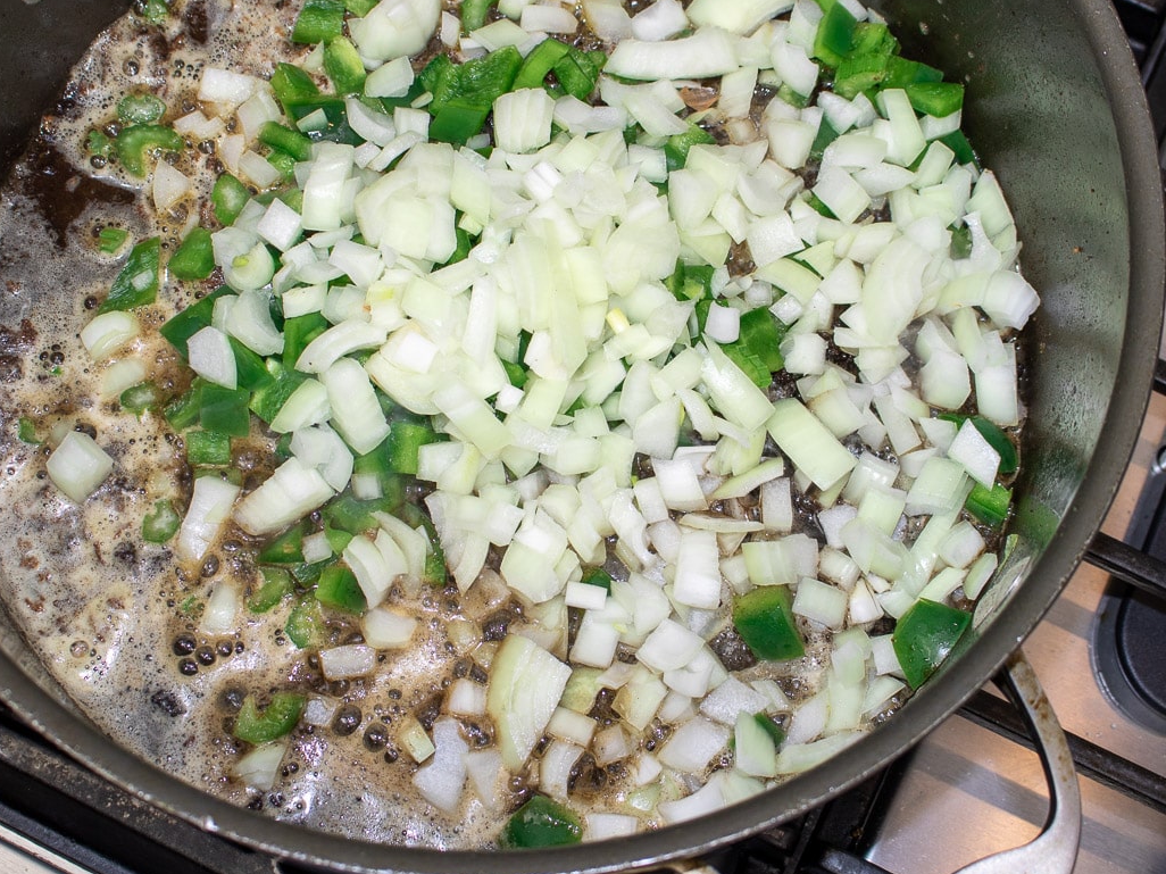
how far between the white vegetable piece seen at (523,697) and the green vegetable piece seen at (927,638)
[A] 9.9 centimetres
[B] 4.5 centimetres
A

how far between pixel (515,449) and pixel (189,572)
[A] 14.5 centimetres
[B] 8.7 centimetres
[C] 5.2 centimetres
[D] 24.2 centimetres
B

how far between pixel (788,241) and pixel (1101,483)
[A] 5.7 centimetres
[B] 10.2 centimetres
B

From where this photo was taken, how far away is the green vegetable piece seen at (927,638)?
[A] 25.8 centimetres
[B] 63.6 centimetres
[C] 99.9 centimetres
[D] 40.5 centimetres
D

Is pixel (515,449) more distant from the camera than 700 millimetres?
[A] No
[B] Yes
A

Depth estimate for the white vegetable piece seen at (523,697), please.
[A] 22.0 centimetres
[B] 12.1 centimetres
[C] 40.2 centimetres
C

